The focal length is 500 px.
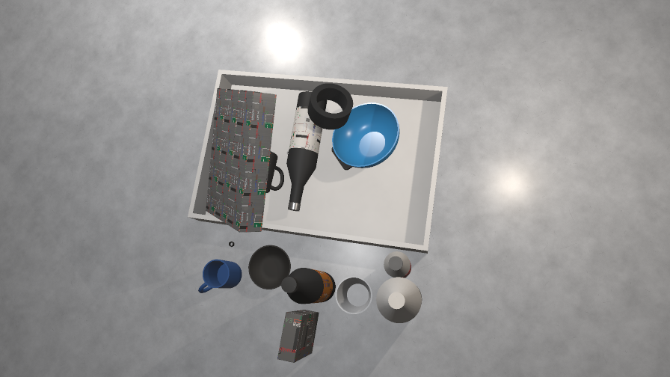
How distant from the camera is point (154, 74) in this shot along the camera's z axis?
1445 millimetres

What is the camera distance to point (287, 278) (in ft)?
3.113

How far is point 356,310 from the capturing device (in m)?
1.164

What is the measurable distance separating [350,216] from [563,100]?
0.599 m

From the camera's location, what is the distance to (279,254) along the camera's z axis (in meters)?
1.261

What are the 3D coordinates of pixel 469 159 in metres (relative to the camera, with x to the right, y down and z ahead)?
(0.335, -0.072, 1.236)

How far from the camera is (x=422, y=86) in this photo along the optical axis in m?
1.218

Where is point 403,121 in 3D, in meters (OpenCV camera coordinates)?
(0.176, -0.173, 1.283)

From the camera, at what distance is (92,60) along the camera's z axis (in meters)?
1.493

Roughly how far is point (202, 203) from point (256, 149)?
302 millimetres

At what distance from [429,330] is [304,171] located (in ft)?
1.587

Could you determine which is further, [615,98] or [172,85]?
[172,85]

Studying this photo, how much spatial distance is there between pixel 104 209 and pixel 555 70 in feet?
4.112

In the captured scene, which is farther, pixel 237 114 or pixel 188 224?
pixel 188 224

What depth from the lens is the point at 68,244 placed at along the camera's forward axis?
4.531 ft

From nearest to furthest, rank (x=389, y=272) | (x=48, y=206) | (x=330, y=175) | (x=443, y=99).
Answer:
(x=389, y=272) < (x=443, y=99) < (x=330, y=175) < (x=48, y=206)

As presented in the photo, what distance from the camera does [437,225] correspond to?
1217mm
